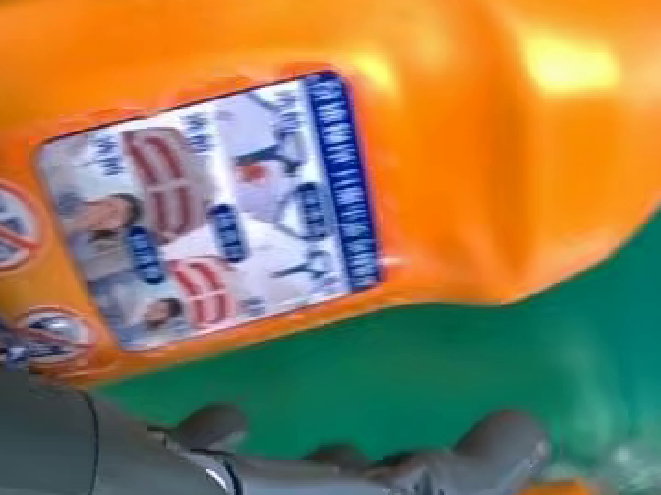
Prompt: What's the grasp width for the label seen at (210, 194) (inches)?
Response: roughly 2.4 in

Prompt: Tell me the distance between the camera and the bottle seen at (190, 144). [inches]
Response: roughly 6.0 in

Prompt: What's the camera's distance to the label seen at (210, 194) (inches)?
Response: roughly 6.2 in

